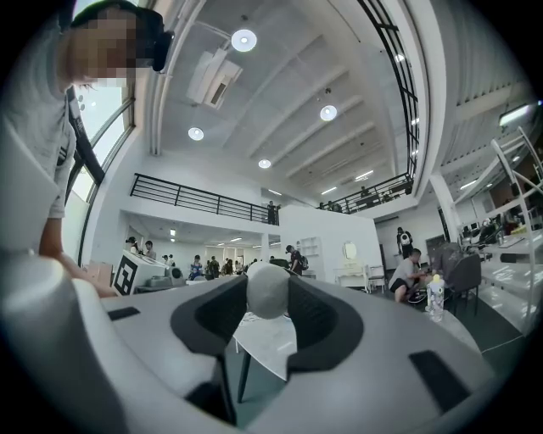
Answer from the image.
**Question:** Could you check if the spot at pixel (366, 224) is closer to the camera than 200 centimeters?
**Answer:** No.

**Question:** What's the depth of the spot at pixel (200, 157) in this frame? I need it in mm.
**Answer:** Around 5058 millimeters.

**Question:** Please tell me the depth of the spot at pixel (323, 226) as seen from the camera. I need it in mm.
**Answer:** Around 4605 millimeters.

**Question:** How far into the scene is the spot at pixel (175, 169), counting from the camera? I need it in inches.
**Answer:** Around 168.3 inches.

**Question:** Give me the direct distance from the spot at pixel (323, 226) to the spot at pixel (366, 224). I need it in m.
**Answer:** Around 1.519 meters.

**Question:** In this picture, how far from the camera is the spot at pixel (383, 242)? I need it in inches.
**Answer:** Around 183.3 inches.

